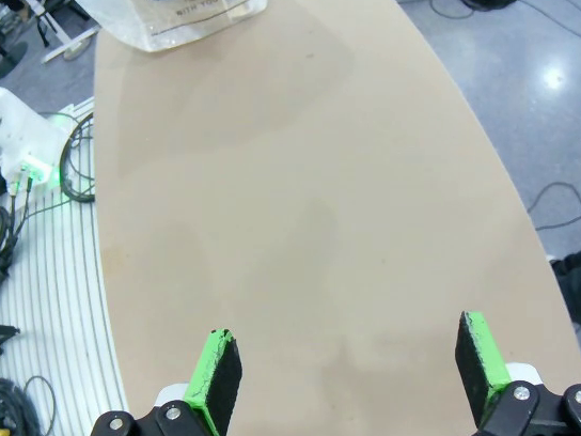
From the lens, the point at (228, 266) is about 46 centimeters away.
Relative to the camera, the point at (204, 167) sits at a depth of 52 centimeters.
The point at (374, 123) appears at a camera distance of 48 centimeters.
The straight-line distance between the point at (228, 266) and the point at (448, 321) is 26 centimeters.
Comparing the point at (300, 174) and the point at (448, 321), the more distant object is the point at (300, 174).
The point at (365, 228) appears at a camera distance of 43 centimeters.
Seen from the camera, the point at (466, 180) lies at a depth of 43 centimeters.
